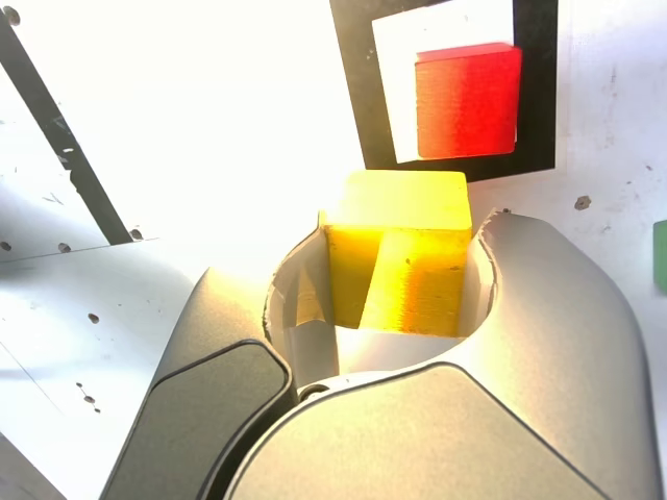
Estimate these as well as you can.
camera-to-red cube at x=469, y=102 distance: 6 inches
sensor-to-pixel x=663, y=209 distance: 8 inches
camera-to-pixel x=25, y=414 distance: 17 inches
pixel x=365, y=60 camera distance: 8 inches
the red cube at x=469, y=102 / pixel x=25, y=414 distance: 20 inches
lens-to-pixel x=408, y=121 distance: 8 inches
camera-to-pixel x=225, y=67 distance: 8 inches
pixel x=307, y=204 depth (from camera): 10 inches
